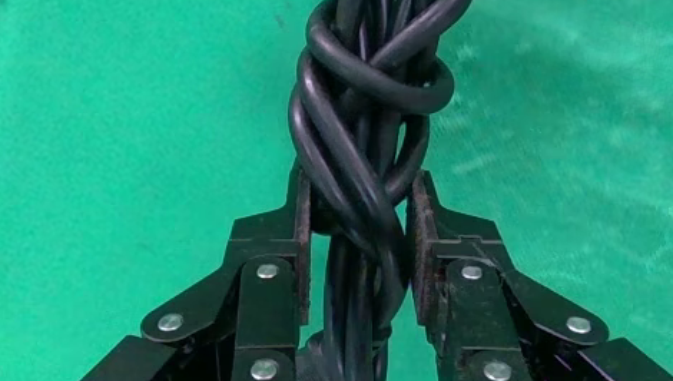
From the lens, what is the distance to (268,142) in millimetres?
224

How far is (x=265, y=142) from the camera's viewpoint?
22.4cm

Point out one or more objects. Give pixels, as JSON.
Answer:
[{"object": "power cord", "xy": [367, 82]}]

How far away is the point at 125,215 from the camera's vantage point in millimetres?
239

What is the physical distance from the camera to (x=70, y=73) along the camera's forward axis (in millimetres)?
229

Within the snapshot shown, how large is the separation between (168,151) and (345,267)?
0.105 m

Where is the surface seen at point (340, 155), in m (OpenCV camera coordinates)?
(0.001, -0.008, 0.140)

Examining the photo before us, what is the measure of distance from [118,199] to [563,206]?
16.3 centimetres

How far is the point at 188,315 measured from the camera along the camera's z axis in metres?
0.111

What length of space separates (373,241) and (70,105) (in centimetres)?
14.5

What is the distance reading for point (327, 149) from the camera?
14.4 centimetres

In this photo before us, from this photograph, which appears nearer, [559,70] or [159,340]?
[159,340]

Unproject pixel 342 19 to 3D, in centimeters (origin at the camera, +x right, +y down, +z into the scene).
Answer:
(0.1, -3.8, 13.9)

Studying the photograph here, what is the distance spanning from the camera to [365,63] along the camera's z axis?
0.136 m

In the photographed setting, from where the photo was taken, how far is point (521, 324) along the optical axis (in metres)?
0.117

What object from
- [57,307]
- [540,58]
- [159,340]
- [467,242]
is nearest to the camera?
[159,340]

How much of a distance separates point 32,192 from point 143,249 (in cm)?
5.0
